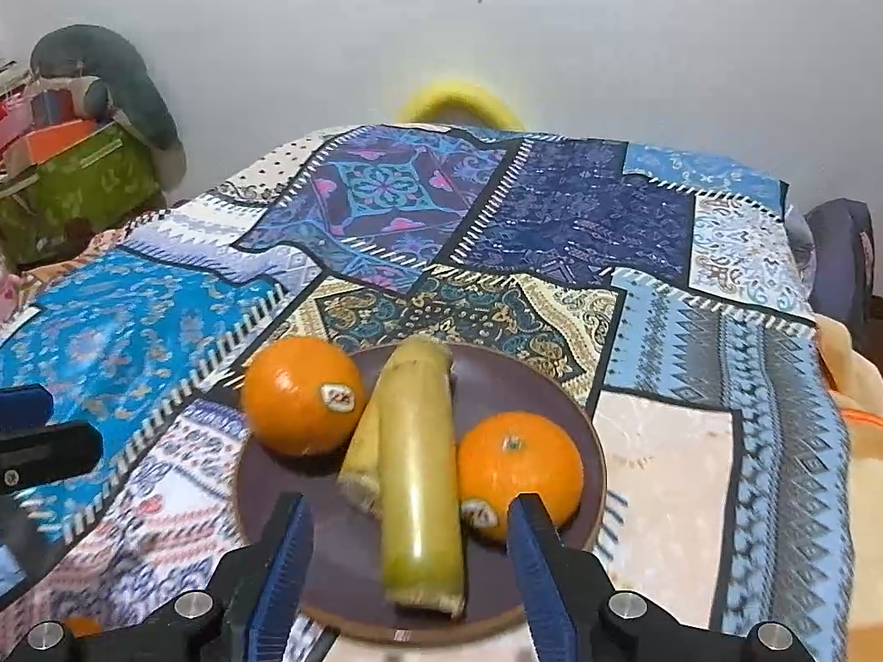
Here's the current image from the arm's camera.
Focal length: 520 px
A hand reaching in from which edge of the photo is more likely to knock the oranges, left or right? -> Left.
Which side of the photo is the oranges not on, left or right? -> Right.
